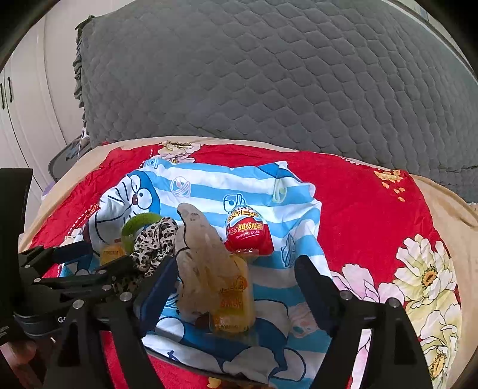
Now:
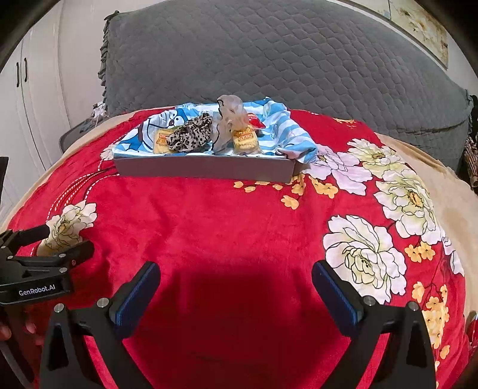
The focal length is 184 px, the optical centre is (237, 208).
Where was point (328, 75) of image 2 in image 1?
[368, 96]
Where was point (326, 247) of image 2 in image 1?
out of view
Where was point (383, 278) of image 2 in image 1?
out of view
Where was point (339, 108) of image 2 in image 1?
[379, 144]
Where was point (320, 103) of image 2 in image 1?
[355, 136]
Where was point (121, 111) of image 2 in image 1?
[102, 140]
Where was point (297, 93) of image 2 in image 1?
[325, 121]
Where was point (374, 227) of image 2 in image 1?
out of view
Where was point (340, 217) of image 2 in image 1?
out of view
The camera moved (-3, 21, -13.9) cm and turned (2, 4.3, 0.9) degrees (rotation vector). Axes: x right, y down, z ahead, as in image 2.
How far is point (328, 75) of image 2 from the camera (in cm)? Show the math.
Same point in image 1: (368, 96)
Lens distortion: too large to triangulate
Depth by eye ≈ 47.8 cm
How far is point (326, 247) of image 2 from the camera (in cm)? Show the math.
Same point in image 1: out of view, so can't triangulate
Depth by eye ≈ 16.3 cm
